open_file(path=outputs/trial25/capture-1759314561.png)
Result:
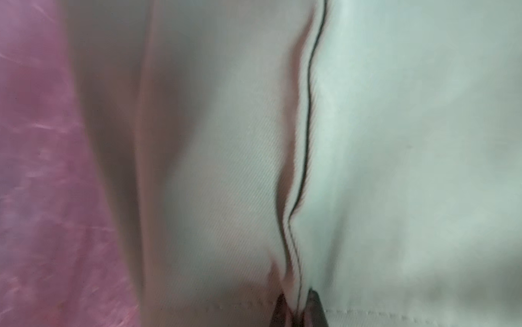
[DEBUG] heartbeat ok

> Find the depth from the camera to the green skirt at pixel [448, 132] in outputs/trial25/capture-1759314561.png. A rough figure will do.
7 centimetres
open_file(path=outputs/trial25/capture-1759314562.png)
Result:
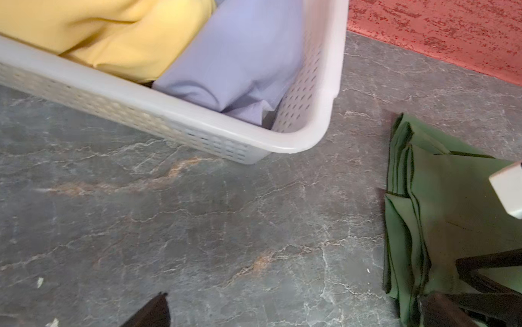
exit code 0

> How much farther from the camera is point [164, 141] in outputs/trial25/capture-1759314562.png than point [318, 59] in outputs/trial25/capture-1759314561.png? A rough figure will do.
19 centimetres
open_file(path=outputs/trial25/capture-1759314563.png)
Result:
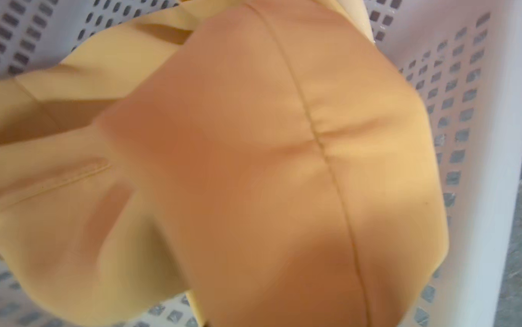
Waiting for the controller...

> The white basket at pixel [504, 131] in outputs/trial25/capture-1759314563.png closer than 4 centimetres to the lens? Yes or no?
No
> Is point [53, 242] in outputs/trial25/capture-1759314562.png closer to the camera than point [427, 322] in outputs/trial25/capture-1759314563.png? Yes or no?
No
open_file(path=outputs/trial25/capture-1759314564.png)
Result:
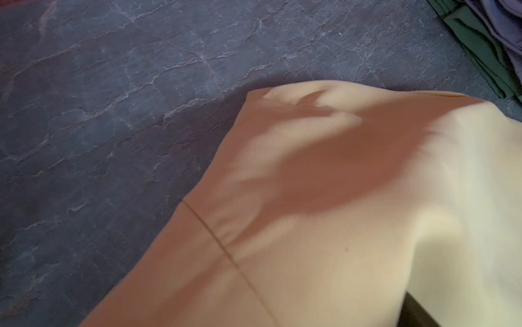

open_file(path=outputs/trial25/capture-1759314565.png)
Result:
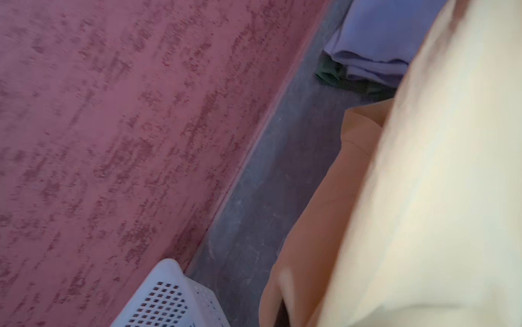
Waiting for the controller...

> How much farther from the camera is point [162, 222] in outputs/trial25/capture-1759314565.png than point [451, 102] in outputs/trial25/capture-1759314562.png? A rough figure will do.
11 centimetres
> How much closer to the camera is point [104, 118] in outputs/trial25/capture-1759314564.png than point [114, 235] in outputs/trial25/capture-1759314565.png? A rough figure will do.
21 centimetres
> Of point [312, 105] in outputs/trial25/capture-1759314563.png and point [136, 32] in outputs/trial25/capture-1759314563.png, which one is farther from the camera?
Point [136, 32] in outputs/trial25/capture-1759314563.png
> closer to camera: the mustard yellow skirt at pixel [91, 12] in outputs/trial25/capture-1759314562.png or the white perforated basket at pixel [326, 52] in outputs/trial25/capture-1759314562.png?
The mustard yellow skirt
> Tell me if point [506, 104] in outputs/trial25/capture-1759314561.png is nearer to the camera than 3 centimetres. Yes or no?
No
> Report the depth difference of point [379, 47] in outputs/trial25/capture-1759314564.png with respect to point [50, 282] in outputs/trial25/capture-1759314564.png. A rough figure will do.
4 centimetres
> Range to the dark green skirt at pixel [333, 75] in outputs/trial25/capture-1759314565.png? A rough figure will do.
47 centimetres
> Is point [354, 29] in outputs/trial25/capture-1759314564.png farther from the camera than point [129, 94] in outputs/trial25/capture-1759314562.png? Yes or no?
Yes
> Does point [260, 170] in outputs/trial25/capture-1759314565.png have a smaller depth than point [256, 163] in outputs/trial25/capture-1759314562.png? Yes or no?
No
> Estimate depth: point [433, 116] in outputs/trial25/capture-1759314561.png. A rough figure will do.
7 centimetres
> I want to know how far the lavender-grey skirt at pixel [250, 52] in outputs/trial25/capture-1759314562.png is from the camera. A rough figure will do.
18 centimetres
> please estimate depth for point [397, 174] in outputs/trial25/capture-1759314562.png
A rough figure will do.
29 centimetres
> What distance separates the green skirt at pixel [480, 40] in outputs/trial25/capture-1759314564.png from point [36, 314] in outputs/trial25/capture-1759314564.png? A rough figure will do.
43 centimetres
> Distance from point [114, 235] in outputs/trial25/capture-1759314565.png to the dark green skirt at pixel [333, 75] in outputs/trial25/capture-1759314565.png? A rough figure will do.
45 centimetres
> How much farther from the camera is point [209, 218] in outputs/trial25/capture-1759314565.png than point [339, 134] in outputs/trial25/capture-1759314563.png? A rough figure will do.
49 centimetres
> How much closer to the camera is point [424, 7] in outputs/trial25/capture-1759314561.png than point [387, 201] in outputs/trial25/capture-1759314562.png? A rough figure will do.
20 centimetres
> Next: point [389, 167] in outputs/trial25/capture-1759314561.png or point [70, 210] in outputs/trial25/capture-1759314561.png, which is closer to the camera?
Point [389, 167] in outputs/trial25/capture-1759314561.png
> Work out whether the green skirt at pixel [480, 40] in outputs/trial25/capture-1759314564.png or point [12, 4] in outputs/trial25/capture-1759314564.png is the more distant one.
Point [12, 4] in outputs/trial25/capture-1759314564.png
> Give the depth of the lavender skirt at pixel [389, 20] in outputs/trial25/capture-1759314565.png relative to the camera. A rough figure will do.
39 centimetres
